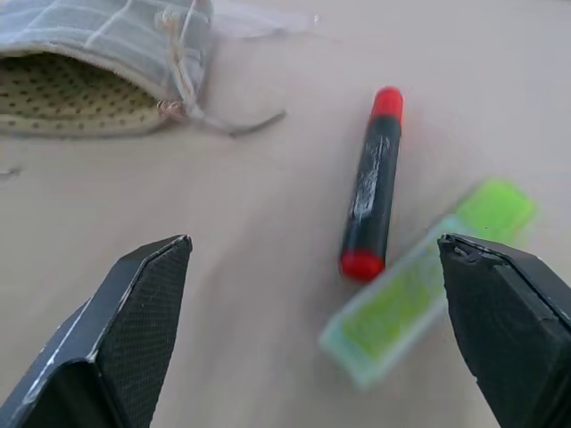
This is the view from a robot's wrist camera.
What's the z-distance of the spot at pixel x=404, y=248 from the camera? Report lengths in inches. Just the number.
5.9
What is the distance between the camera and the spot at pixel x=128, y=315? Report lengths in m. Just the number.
0.063
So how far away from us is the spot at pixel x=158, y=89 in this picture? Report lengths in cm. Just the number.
18.4
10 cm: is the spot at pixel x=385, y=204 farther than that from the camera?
yes
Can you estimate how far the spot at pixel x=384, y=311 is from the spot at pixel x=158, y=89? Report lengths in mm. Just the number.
155
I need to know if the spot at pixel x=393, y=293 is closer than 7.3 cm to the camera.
no
